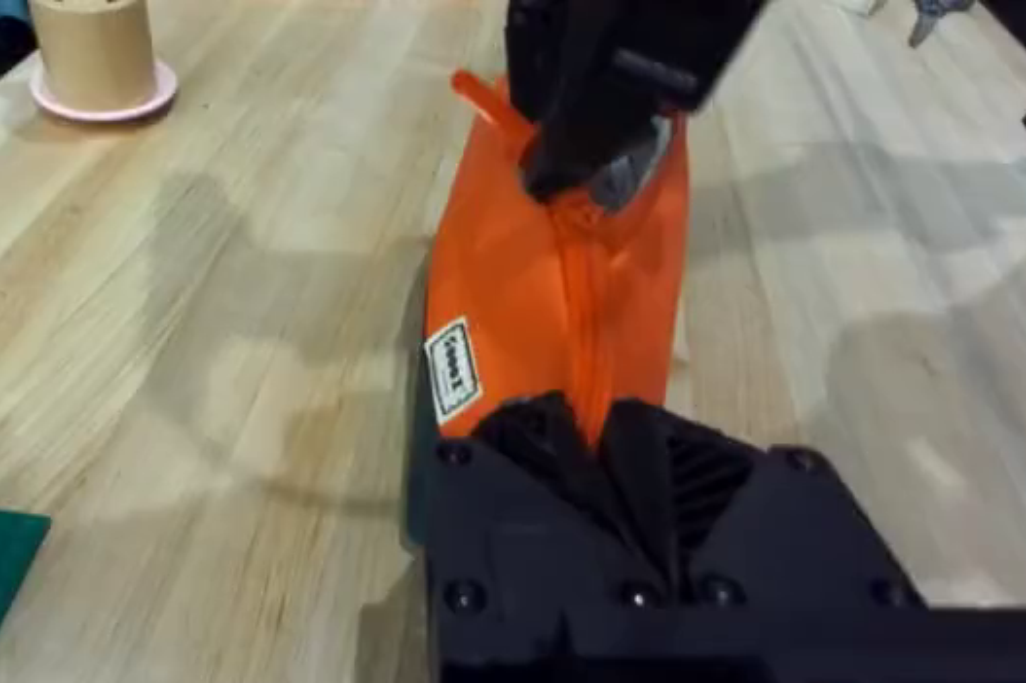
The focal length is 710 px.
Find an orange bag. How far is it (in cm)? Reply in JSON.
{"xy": [544, 292], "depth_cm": 22.5}
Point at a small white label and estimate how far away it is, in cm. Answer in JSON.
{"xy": [456, 370], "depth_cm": 24.5}
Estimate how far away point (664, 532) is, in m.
0.115
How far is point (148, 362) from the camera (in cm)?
29.1
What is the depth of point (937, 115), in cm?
53.5
